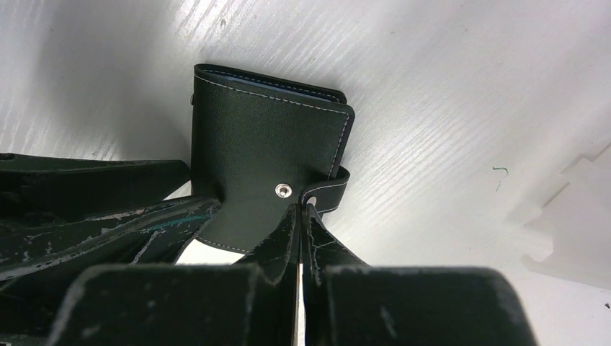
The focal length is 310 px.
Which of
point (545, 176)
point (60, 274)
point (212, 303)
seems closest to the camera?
point (212, 303)

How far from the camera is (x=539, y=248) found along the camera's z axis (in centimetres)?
20.8

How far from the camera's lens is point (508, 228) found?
0.200 meters

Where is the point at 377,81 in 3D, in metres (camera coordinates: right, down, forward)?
(0.036, -0.045, 0.152)

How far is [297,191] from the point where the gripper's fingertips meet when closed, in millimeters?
18

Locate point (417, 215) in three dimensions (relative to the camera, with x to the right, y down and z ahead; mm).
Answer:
(72, 26, 197)

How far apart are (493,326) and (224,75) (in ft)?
0.462

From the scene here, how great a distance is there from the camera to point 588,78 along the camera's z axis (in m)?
0.148

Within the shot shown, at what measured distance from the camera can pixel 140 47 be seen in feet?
0.483

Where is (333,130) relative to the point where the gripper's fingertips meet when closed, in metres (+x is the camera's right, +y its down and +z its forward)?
(0.016, -0.037, -0.004)

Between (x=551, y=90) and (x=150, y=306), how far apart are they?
190mm

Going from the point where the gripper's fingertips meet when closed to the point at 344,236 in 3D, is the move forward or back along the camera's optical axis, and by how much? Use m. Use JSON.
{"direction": "forward", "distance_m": 0.059}

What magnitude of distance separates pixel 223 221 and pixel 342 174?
0.075 m

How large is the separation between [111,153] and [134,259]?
7.7 centimetres

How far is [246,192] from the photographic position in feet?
0.553

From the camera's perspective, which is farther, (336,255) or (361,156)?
(361,156)

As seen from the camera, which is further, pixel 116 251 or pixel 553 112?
pixel 553 112

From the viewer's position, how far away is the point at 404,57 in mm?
145

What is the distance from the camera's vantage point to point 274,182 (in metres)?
0.164

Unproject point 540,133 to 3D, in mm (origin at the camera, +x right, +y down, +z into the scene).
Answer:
(125, -21, 163)

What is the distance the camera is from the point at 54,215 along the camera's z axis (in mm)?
137

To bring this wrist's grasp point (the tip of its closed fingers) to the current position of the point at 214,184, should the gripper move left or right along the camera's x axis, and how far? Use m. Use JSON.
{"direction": "left", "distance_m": 0.047}

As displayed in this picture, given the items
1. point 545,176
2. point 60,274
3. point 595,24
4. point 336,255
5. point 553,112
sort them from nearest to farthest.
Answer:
point 336,255
point 60,274
point 595,24
point 553,112
point 545,176

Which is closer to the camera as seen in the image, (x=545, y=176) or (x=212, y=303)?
(x=212, y=303)

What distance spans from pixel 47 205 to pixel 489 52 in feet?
0.685

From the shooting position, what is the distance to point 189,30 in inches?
5.62

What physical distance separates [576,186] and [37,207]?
0.271 meters
